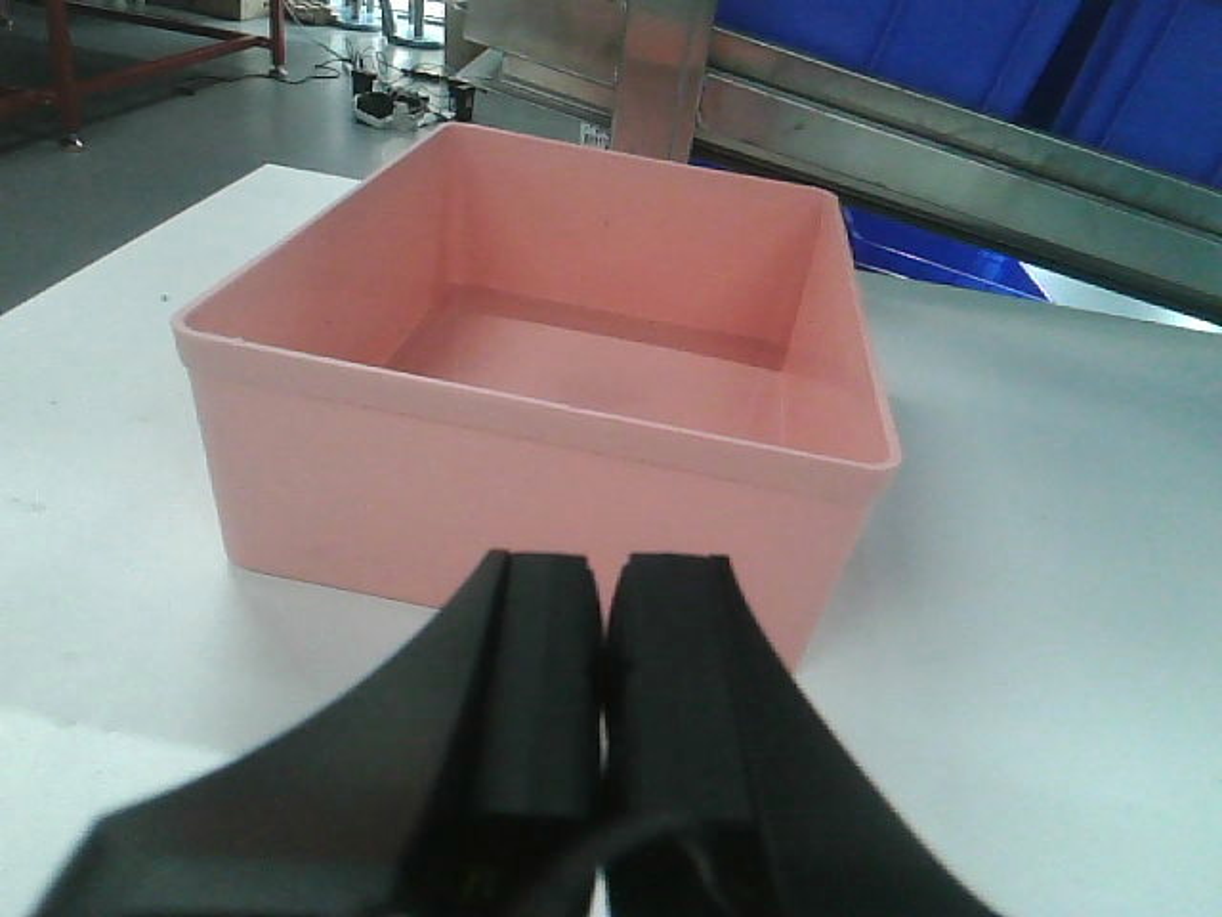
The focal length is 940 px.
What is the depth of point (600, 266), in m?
0.58
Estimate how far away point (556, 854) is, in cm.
7.4
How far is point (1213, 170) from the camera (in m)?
0.72
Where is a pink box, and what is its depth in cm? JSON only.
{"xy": [531, 344], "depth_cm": 54.8}
